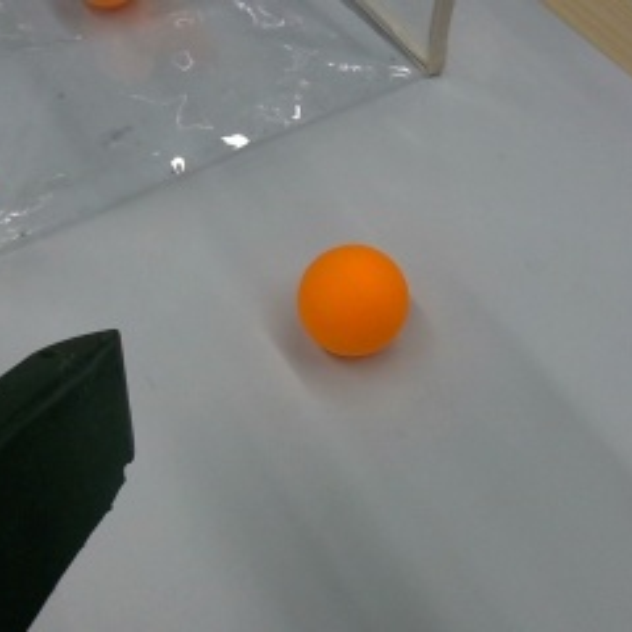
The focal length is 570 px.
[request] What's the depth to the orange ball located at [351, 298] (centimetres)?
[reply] 19.0 centimeters
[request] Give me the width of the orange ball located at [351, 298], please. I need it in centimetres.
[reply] 3.7 centimeters
